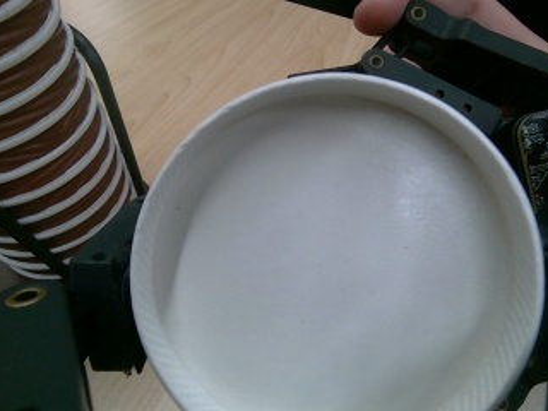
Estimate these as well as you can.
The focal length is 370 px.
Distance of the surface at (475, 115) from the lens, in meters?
~0.111 meters

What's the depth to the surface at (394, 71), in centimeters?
~10.0 centimeters

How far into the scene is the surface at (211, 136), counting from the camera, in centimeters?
~7.4 centimeters

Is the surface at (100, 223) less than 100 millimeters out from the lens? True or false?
false

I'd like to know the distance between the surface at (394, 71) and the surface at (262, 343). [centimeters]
~7.7 centimeters

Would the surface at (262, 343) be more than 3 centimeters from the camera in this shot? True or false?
true

